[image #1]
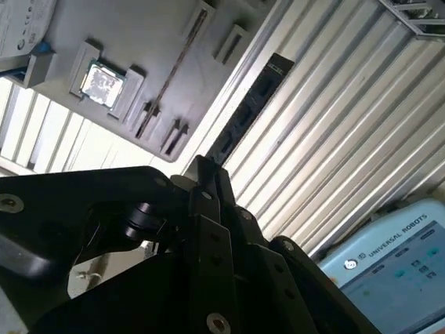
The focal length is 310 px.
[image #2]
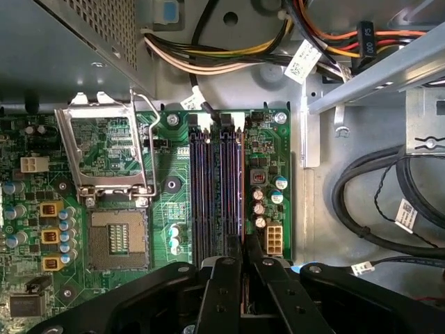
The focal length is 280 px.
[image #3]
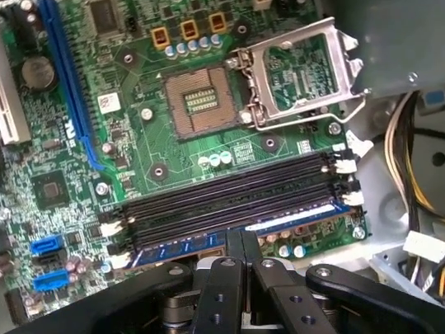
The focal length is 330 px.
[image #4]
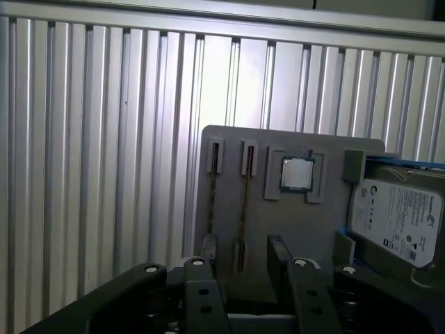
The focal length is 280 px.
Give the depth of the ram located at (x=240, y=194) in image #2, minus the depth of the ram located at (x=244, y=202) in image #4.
-13 cm
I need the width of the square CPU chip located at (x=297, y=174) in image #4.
roughly 3 cm
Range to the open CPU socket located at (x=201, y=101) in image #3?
roughly 21 cm
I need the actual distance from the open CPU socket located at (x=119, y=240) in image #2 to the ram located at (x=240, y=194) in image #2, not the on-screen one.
roughly 9 cm
